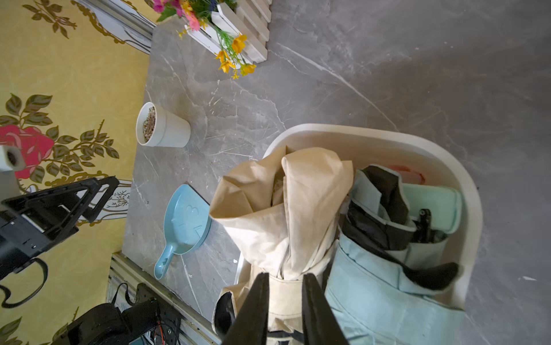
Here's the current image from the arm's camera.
1. Give me the range from the camera to the cream folded fabric umbrella @ <297, 209>. (Unit: inches)
The cream folded fabric umbrella @ <297, 209> appears at a camera distance of 4.4 inches.
2. Could you tell me how far apart point <504, 228> and the cream folded fabric umbrella @ <297, 209> really are? (Unit: inches)
The distance from point <504, 228> to the cream folded fabric umbrella @ <297, 209> is 9.4 inches.
3. Nearer to camera: point <245, 145>, or point <435, 21>?
Measured from the camera, the closer of point <245, 145> and point <435, 21> is point <435, 21>.
4. i need the depth for point <122, 49>
(Unit: inches)
Point <122, 49> appears at a camera distance of 25.5 inches.
5. Is it more than 10 inches from the camera to point <292, 319>? True or false?
False
